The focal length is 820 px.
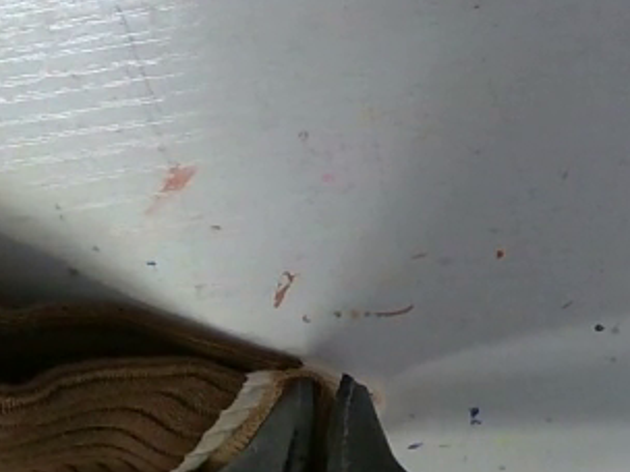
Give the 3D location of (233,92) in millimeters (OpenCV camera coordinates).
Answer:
(-10, -18, 108)

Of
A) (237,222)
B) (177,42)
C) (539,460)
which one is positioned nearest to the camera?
(177,42)

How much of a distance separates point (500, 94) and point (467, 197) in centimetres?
1.8

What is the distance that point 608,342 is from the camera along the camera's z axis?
5.57 inches

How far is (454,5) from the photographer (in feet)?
0.322

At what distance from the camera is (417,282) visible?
0.132 metres

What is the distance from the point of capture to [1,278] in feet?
0.438

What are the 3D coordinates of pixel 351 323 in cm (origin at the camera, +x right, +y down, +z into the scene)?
(0.6, 1.5, 14.0)

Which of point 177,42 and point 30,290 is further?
point 30,290

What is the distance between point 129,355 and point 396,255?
52 mm

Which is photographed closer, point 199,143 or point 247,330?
point 199,143

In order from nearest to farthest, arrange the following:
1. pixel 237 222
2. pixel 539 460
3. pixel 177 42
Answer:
pixel 177 42 → pixel 237 222 → pixel 539 460

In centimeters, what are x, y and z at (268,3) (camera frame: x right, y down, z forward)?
(-0.5, -2.7, 9.9)

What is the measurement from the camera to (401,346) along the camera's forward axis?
0.473ft

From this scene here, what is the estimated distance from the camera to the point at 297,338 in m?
0.143

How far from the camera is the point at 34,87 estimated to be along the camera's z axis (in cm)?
10.8

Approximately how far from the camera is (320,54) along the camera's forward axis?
10.3 centimetres

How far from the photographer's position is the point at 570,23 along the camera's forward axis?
3.91 inches

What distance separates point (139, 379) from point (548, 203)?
76 millimetres

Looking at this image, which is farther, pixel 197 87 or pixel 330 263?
pixel 330 263

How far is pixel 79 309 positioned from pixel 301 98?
2.22 inches

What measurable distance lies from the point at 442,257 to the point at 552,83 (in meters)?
0.034

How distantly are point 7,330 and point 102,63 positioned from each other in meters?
0.056
